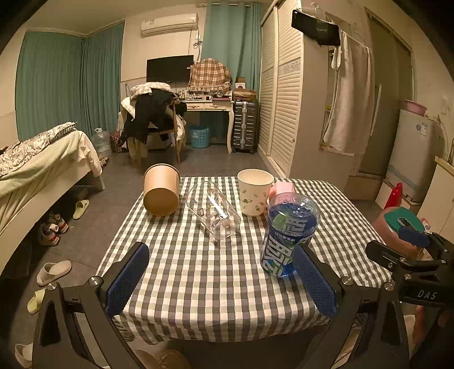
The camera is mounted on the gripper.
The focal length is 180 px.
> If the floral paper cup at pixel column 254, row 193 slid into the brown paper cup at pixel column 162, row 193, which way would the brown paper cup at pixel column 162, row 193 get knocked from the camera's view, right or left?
Left
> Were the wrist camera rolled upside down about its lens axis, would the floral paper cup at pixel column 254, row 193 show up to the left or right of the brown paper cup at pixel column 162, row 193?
Left
